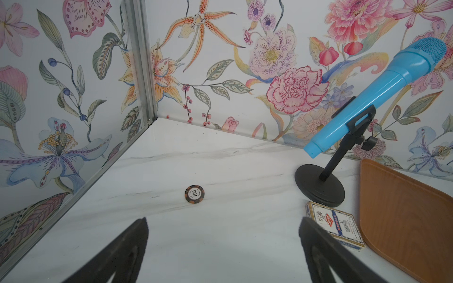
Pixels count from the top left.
- Tell me the sideways distance I'd have to cover to line up with the blue microphone at pixel (397, 76). Answer in a sentence.
- Laterally, the blue microphone at pixel (397, 76) lies away from the gripper tips by 26.4cm right.
- Looking at the image, how far left or right of the fingertips is the poker chip at pixel (194, 195)? Answer in a sentence.
- The sideways correction needed to align the end effector with the poker chip at pixel (194, 195) is 6.2cm left.
- How far does the camera sit from the blue microphone at pixel (397, 76)? Answer in a sentence.
- The blue microphone at pixel (397, 76) is at a depth of 24.1cm.
- find the forward offset of the poker chip at pixel (194, 195) from the fingertips along the gripper's axis
Answer in a sentence.
- In the pointing direction, the distance still to close between the jaws and the poker chip at pixel (194, 195) is 17.8cm.
